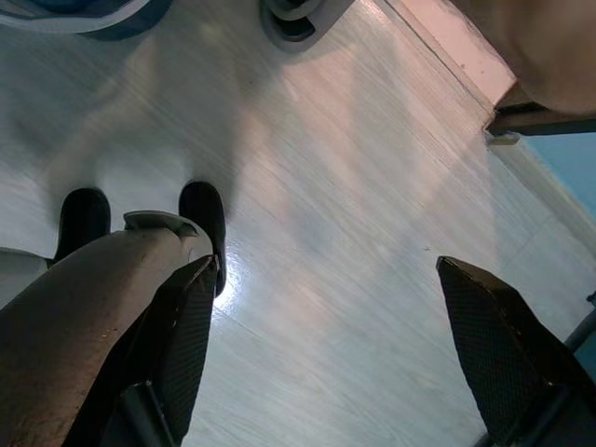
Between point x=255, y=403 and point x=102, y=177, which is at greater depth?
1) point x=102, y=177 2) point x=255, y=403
2
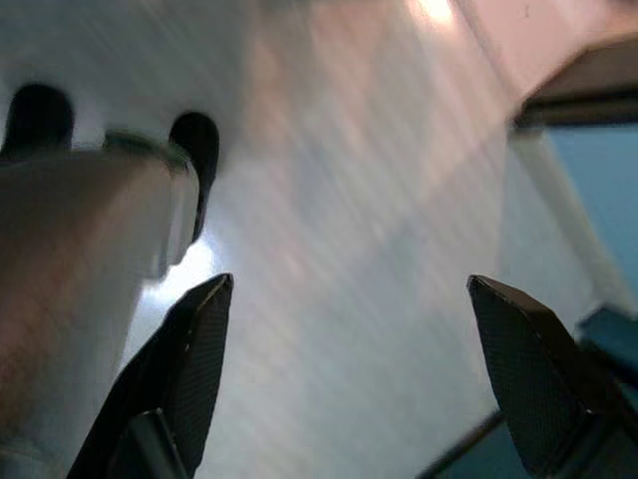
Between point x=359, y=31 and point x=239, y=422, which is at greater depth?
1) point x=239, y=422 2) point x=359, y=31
1
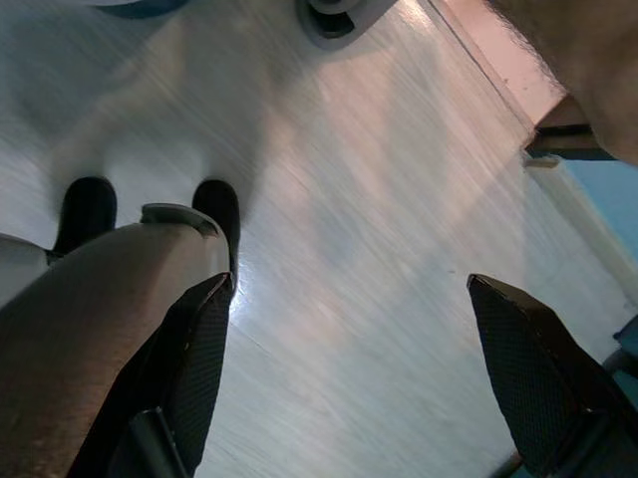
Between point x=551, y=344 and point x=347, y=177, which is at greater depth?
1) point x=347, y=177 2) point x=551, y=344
1
